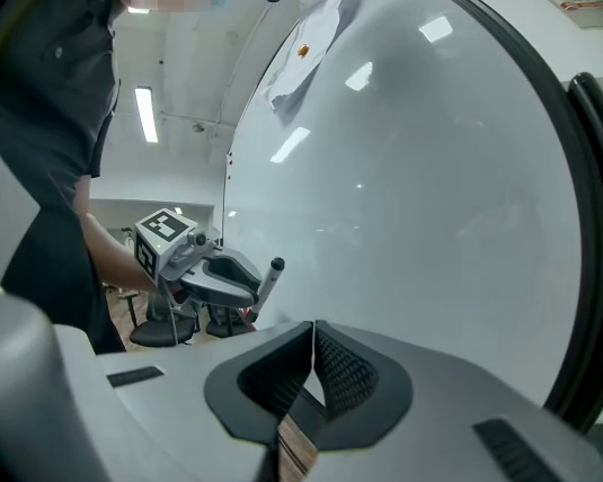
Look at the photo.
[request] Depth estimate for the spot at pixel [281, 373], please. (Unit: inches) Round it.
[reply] 3 in
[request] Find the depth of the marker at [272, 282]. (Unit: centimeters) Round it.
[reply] 19 cm
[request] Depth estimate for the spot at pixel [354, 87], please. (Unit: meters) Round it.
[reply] 0.15 m
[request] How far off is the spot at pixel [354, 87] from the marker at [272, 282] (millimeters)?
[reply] 240 mm
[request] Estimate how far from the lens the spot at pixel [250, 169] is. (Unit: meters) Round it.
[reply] 0.49 m
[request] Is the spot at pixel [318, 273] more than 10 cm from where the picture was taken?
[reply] yes
